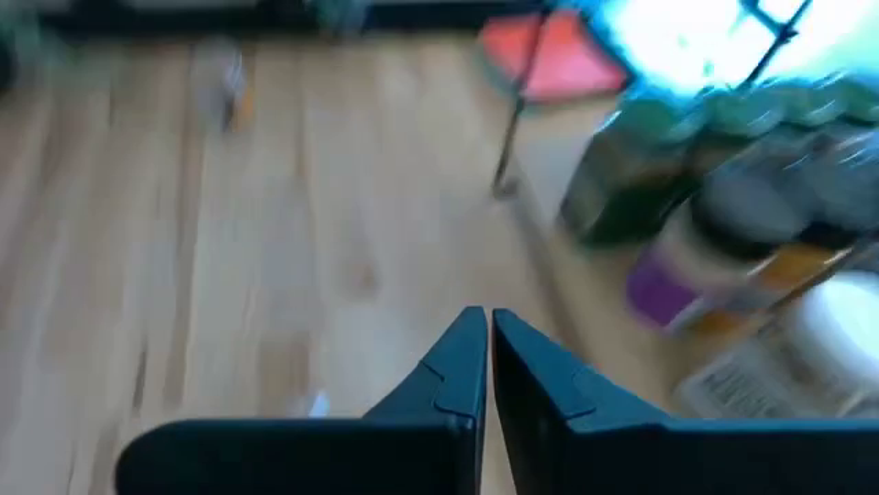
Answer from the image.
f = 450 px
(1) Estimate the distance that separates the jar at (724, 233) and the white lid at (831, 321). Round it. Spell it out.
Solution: two inches
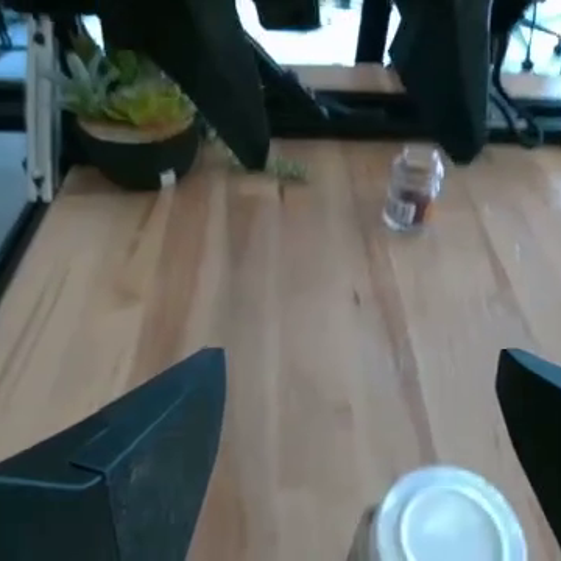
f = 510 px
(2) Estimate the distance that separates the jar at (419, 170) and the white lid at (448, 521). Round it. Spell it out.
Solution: eleven inches
